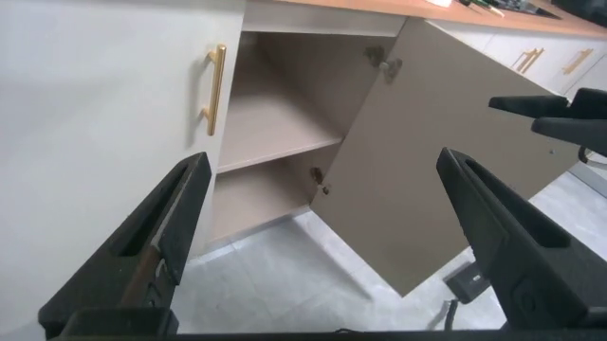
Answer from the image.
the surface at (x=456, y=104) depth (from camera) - 19.9 inches.
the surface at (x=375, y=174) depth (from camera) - 26.4 inches.
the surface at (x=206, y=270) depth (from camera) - 35.3 inches.
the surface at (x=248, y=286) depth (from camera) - 36.0 inches.
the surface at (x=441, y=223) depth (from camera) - 23.9 inches.
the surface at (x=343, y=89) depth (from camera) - 26.9 inches.
